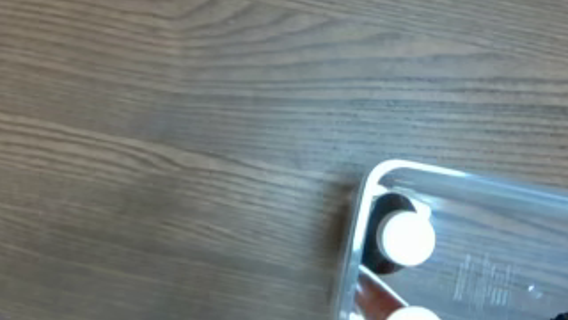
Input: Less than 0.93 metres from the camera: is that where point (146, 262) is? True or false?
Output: true
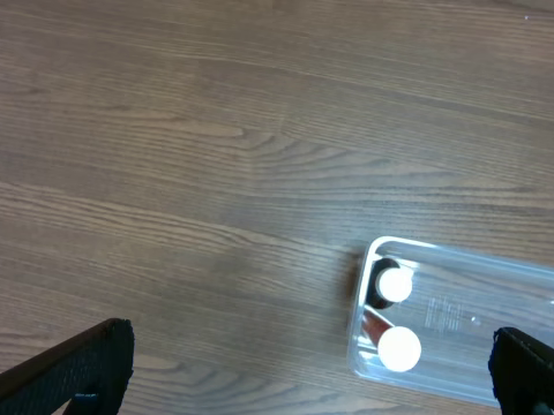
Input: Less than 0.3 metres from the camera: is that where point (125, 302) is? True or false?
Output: false
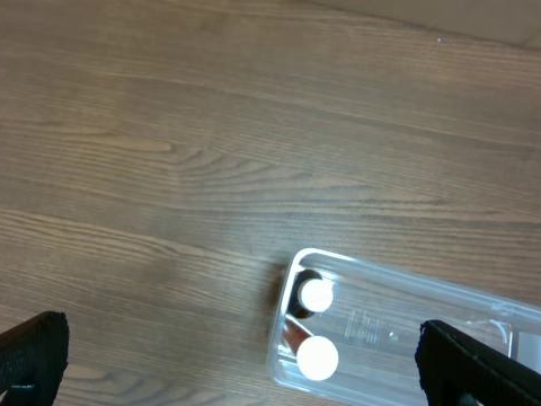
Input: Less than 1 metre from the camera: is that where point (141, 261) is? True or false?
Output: true
